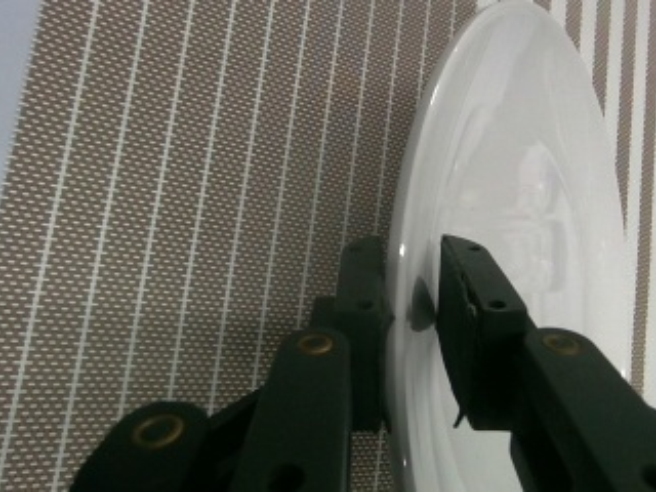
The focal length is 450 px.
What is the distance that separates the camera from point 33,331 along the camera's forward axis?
0.428ft

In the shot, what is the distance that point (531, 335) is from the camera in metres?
0.072

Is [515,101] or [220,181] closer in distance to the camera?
[220,181]

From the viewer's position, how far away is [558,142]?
189mm

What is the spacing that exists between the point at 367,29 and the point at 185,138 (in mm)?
84

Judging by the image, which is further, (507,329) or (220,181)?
(220,181)

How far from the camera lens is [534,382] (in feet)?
0.215

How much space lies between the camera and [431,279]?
10.8cm

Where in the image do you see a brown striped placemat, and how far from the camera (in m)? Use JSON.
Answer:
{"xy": [169, 154], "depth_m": 0.145}

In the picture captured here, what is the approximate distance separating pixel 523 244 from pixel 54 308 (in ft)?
0.566

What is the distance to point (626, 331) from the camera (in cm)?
22.3

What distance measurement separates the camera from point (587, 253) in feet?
0.661

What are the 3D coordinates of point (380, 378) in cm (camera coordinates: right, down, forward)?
(1.0, 2.5, 8.2)

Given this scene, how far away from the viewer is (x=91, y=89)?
5.47 inches

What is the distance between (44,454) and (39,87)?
0.104 meters

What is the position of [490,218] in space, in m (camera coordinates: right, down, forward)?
(0.067, -0.011, 0.178)

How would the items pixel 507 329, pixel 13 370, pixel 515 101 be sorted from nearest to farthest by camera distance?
pixel 507 329 < pixel 13 370 < pixel 515 101

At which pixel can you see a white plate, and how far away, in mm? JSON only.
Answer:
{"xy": [517, 154], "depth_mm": 181}
